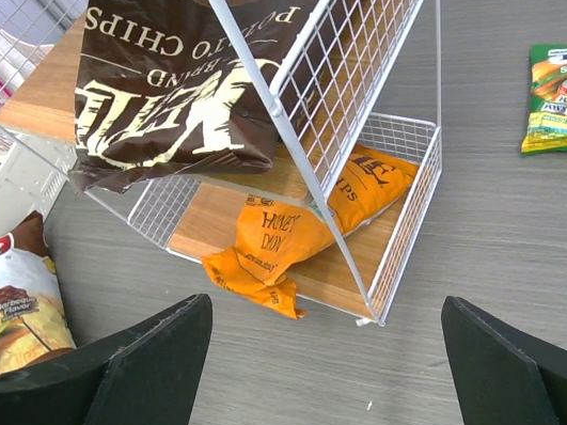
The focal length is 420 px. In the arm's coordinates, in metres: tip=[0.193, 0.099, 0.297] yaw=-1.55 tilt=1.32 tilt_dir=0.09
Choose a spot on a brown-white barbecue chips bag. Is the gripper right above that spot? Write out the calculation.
Brown-white barbecue chips bag: at (170, 103)
Going straight down, the gripper lands at: (407, 391)
Error right in the image: about -0.076 m
Error up in the image: about 0.104 m
Image right, in the arm's axes = (cos(yaw), sin(yaw)) = (cos(-1.55), sin(-1.55)) = (0.021, -1.000)
Image up, in the arm's axes = (-sin(yaw), cos(yaw)) = (1.000, 0.021)
Move = error right * image right + error up * image up = -0.076 * (0.021, -1.000) + 0.104 * (1.000, 0.021) = (0.102, 0.078) m
Target = tip + move = (0.193, 0.099) + (0.102, 0.078) = (0.295, 0.177) m
Distance to move = sqrt(0.102^2 + 0.078^2) = 0.128 m
Lined up (within 0.02 m)? 0.128 >= 0.02, so no
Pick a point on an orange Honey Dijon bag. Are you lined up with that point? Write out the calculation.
Orange Honey Dijon bag: at (281, 235)
Going straight down, the gripper lands at: (407, 391)
Error right in the image: about -0.101 m
Error up in the image: about 0.137 m
Image right, in the arm's axes = (cos(yaw), sin(yaw)) = (cos(-1.55), sin(-1.55)) = (0.021, -1.000)
Image up, in the arm's axes = (-sin(yaw), cos(yaw)) = (1.000, 0.021)
Move = error right * image right + error up * image up = -0.101 * (0.021, -1.000) + 0.137 * (1.000, 0.021) = (0.135, 0.104) m
Target = tip + move = (0.193, 0.099) + (0.135, 0.104) = (0.328, 0.203) m
Distance to move = sqrt(0.135^2 + 0.104^2) = 0.170 m
Lined up (within 0.02 m)? 0.170 >= 0.02, so no
